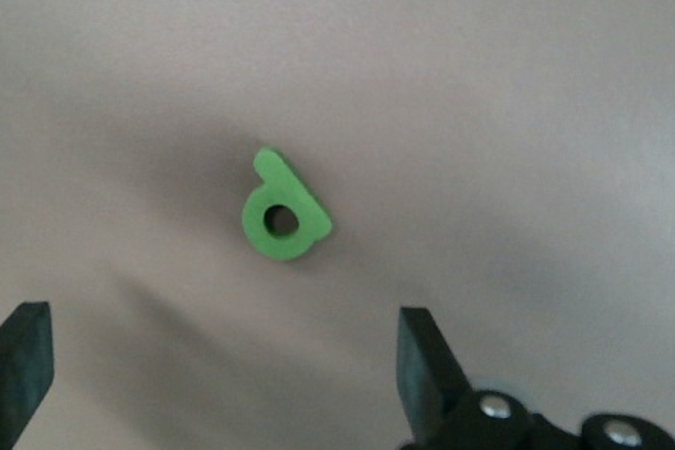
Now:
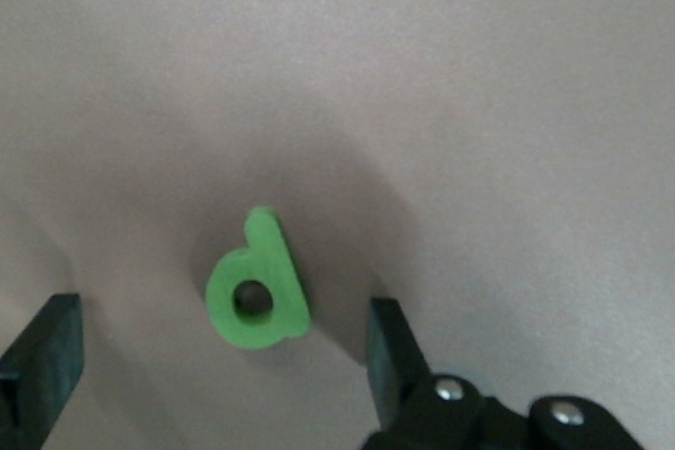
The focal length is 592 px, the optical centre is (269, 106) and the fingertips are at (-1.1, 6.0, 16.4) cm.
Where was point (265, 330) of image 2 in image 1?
[298, 239]
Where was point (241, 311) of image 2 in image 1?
[274, 231]
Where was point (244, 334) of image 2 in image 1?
[282, 248]
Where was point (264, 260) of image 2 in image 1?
[278, 186]
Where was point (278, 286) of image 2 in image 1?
[296, 203]
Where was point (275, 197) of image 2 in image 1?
[272, 136]
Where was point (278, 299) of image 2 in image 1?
[299, 213]
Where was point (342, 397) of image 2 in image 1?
[379, 276]
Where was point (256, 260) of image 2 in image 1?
[272, 188]
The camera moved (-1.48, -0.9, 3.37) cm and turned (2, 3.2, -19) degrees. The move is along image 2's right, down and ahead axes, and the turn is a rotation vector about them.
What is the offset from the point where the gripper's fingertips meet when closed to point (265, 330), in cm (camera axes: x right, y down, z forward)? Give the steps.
Same point in image 1: (298, 239)
Lens distortion: small
Without the rotation = (298, 239) rotated by (-2, -3.2, 19) degrees = (217, 257)
Shift in y = 257 - 330 = -73 px
Pixels from centre = 257 - 106 = 151 px
Depth = (focal length · move down - pixels from centre · move ahead) / shift = (592 · (-0.9) - 151 · 3.37) / (-73) = (-532.8 - 508.87) / (-73) = -1041.67 / (-73) = 14.3 cm
Right of the camera = (x - centre x) · depth / focal length = (265 - 269) · 14.3 / 592 = -0.1 cm
Down from the camera = (y - centre y) · depth / focal length = (330 - 106) · 14.3 / 592 = 5.4 cm
From the fingertips = (right, down, depth) - fingertips = (-0.1, 5.4, 14.3) - (-1.1, 6.0, 16.4) = (1.0, -0.6, -2.1) cm
Between the fingers? yes
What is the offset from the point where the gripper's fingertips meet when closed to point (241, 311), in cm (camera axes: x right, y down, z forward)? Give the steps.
Same point in image 1: (274, 231)
Lens distortion: small
Without the rotation = (274, 231) rotated by (-2, -3.2, 19) degrees = (197, 242)
Shift in y = 242 - 311 = -69 px
Pixels from centre = 242 - 106 = 136 px
Depth = (focal length · move down - pixels from centre · move ahead) / shift = (592 · (-0.9) - 136 · 3.37) / (-69) = (-532.8 - 458.32) / (-69) = -991.12 / (-69) = 14.4 cm
Right of the camera = (x - centre x) · depth / focal length = (241 - 269) · 14.4 / 592 = -0.7 cm
Down from the camera = (y - centre y) · depth / focal length = (311 - 106) · 14.4 / 592 = 5.0 cm
From the fingertips = (right, down, depth) - fingertips = (-0.7, 5.0, 14.4) - (-1.1, 6.0, 16.4) = (0.4, -1.0, -2.0) cm
Between the fingers? maybe
